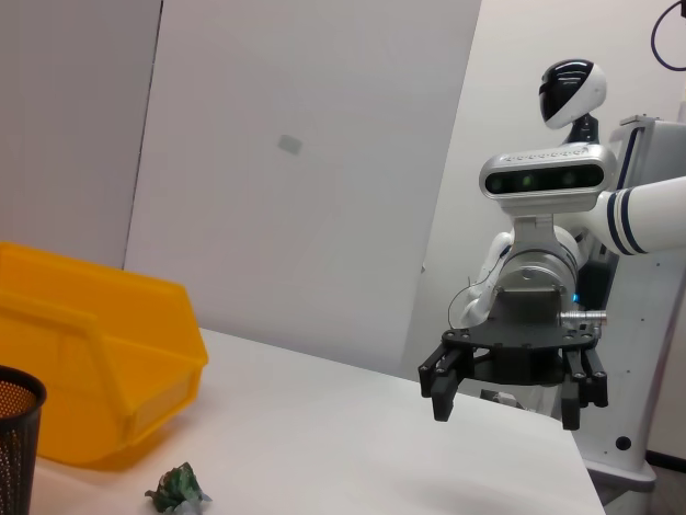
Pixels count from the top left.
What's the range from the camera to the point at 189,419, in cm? 60.6 cm
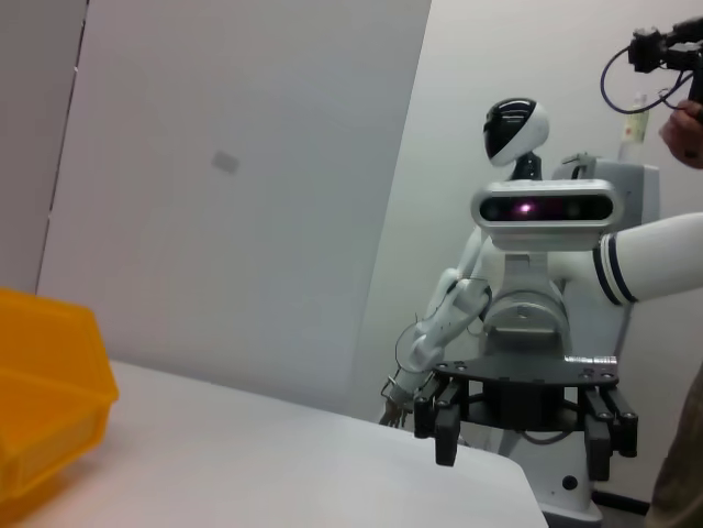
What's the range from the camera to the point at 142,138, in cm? 81.5 cm
